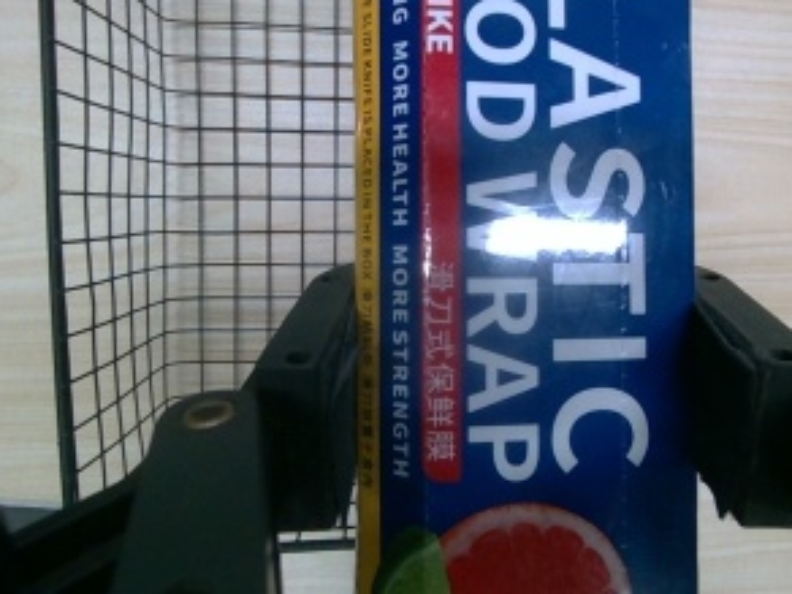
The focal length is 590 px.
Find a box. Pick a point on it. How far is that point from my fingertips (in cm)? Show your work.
Where the fingertips would meet: pixel (512, 302), depth ≈ 11.2 cm
Box: pixel (524, 264), depth ≈ 6.9 cm
Ahead = object depth - fingertip depth = 6.9 - 11.2 = -4.3 cm
Right of the fingertips ≈ -0.3 cm
Down from the fingertips ≈ -0.7 cm
Distance = √(ahead² + right² + down²) = √((-4.3)² + (-0.3)² + (-0.7)²) = 4.4 cm
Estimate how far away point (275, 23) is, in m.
0.22
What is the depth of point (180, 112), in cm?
21.9
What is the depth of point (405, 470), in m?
0.07
